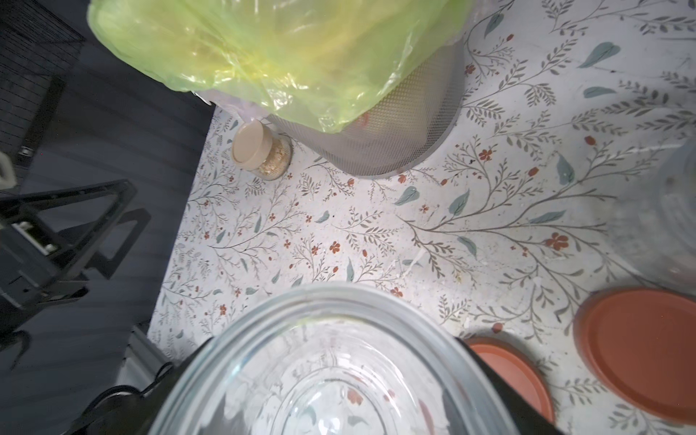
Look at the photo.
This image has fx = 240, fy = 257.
How much distance separates the camera from the spot at (407, 182)? [cm] Roughly is fine. Don't use digits.
Thirty-two centimetres
Which is nearer in depth, the spot at (112, 344) or the spot at (432, 227)?
The spot at (432, 227)
Please tell me whether the spot at (360, 175) or the spot at (527, 280) is farther from the camera.
The spot at (360, 175)
Estimate depth: the spot at (568, 121). [cm] Roughly is fine. Don't use digits.
Twenty-five centimetres
Guess how far the spot at (559, 282) is from the lens. [cm] Roughly is fine. Don't use digits.
Twenty-two centimetres
Distance between the spot at (432, 227) and the spot at (527, 280) please
[cm] Roughly is fine. Don't use digits.
Ten centimetres
